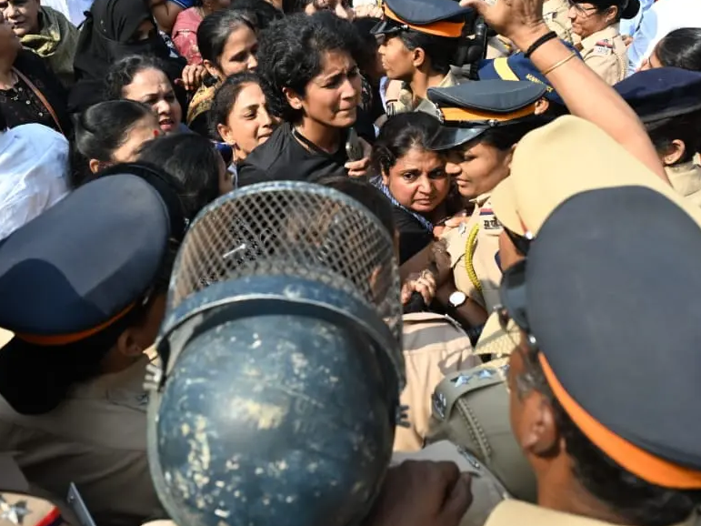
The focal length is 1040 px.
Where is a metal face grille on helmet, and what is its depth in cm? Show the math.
Position in the image: (291, 245)
Opposite edges: (186, 235), (394, 254)
Size in pixels = √((394 − 186)² + (254 − 235)²) = 209 px
Real size ≈ 21.0 cm
Distance from the camera = focal length × real size / size in pixels = 1040 × 21.0 / 209 = 104.5 cm
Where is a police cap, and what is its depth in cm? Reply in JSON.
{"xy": [664, 349], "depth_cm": 85.3}
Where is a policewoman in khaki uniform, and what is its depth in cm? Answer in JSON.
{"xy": [642, 412], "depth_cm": 85.5}
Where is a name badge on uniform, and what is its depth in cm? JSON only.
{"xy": [82, 512], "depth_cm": 115.7}
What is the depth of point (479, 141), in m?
2.058
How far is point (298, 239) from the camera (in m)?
1.046
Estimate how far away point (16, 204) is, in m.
1.827
